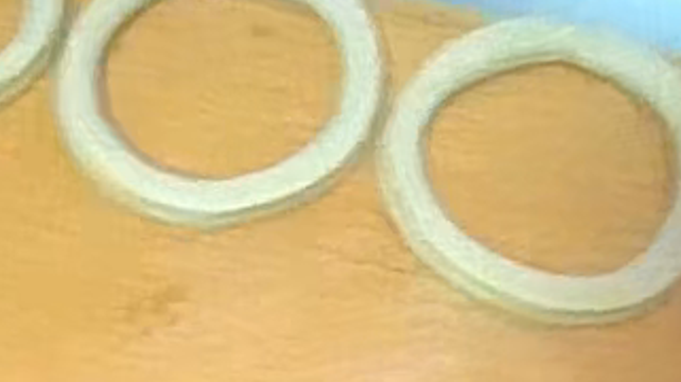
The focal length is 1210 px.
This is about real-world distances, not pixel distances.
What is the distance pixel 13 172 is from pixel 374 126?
16.2cm

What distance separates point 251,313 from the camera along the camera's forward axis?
499 millimetres

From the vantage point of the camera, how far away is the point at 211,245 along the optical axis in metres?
0.514

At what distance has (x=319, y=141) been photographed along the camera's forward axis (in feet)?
1.770

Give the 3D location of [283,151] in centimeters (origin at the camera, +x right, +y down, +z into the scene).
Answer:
(-2.6, -1.7, 53.8)

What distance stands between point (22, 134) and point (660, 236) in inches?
11.12

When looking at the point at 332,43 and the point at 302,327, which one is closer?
the point at 302,327

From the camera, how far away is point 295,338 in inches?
19.50

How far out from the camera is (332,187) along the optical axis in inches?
20.87

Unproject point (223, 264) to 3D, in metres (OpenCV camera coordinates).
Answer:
(-0.049, 0.031, 0.509)

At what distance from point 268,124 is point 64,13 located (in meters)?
0.113

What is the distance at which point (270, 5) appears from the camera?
57.8cm

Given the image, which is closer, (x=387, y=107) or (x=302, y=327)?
(x=302, y=327)

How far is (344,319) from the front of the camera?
501 millimetres

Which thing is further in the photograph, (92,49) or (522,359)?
(92,49)

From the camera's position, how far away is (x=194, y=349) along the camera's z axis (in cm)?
49.1

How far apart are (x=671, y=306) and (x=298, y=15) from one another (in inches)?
8.41

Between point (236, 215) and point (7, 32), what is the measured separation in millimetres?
146

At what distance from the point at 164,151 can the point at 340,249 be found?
93 millimetres

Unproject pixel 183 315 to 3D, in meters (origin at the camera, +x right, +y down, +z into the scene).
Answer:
(-0.065, 0.052, 0.497)

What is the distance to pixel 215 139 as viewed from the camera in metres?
0.542
